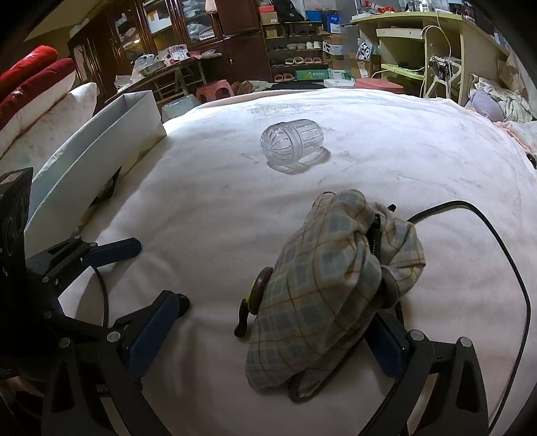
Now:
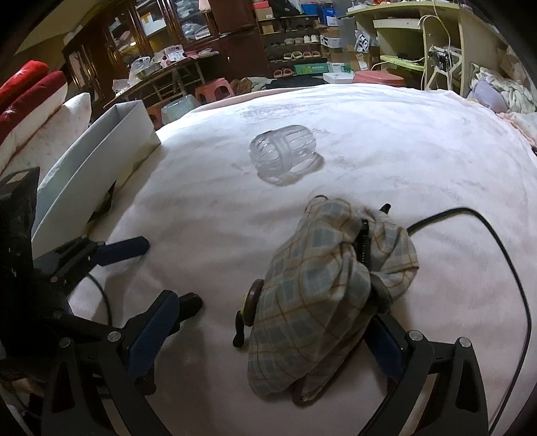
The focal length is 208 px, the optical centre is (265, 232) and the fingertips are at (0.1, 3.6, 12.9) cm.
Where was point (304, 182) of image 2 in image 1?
[312, 172]
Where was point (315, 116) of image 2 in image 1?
[320, 115]
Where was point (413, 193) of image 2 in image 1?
[414, 186]
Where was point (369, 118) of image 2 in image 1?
[370, 119]
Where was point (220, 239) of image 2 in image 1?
[231, 221]
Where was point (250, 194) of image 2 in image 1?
[261, 181]
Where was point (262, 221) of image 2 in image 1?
[274, 205]
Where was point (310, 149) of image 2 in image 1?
[317, 143]
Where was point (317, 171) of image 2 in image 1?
[324, 163]
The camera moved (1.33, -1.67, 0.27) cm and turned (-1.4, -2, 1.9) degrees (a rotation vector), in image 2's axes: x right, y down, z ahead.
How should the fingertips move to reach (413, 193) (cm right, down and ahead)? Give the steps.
In image 1: (414, 186)
Lens distortion: too large to triangulate
Depth by eye ≈ 13.8 cm
Right of the camera ≈ 12.4 cm
Down from the camera ≈ -3.2 cm
From the fingertips = (right, down, depth) - fingertips = (12.4, -3.2, 13.8) - (0.1, 3.6, 12.9) = (12.3, -6.8, 0.9) cm
Between the fingers? no
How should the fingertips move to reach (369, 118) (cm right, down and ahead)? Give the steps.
In image 1: (370, 119)
Lens distortion: too large to triangulate
Depth by eye ≈ 22.0 cm
Right of the camera ≈ 13.9 cm
Down from the camera ≈ -15.2 cm
From the fingertips = (right, down, depth) - fingertips = (13.9, -15.2, 22.0) - (0.1, 3.6, 12.9) = (13.8, -18.8, 9.1) cm
Between the fingers? no
